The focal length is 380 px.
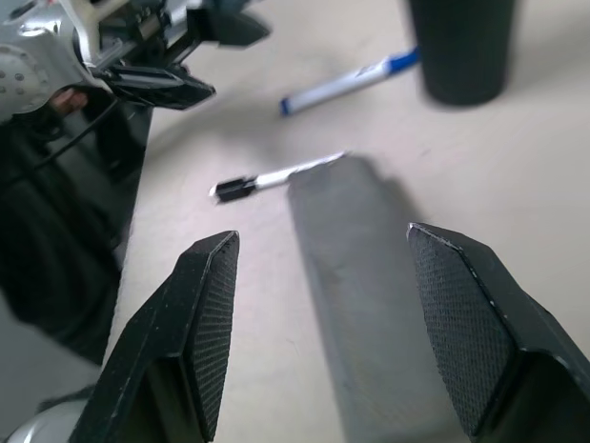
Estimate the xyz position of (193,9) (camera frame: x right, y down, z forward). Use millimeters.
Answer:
(-76, -158, 275)

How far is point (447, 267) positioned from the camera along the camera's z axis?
8.1 centimetres

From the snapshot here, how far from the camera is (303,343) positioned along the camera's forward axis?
0.663 feet

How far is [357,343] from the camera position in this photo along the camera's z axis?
163 millimetres

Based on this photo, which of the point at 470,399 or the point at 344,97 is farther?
the point at 344,97

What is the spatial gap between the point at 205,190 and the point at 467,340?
0.912 ft

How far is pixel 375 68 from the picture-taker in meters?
0.328

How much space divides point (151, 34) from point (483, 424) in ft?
0.956

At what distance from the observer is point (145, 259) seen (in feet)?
0.968

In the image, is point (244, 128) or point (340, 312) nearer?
point (340, 312)

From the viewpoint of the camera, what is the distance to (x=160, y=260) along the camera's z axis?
0.288 metres

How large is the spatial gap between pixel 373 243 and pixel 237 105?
26.1 centimetres

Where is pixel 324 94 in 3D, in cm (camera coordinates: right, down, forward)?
(2.6, -11.4, 33.7)

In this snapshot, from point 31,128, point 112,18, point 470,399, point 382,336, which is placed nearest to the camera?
point 470,399

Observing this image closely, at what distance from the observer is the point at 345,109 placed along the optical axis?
0.321 meters

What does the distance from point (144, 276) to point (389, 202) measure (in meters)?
0.190

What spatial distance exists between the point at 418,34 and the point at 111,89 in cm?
21.4

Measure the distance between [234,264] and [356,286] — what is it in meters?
0.096

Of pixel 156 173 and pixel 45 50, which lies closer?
pixel 45 50

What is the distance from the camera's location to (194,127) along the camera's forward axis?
398 mm

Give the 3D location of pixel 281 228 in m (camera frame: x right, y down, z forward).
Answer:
(-0.009, 0.004, 0.261)

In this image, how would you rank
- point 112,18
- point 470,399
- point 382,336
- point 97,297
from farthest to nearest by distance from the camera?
point 97,297 → point 112,18 → point 382,336 → point 470,399

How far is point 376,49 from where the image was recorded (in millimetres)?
366
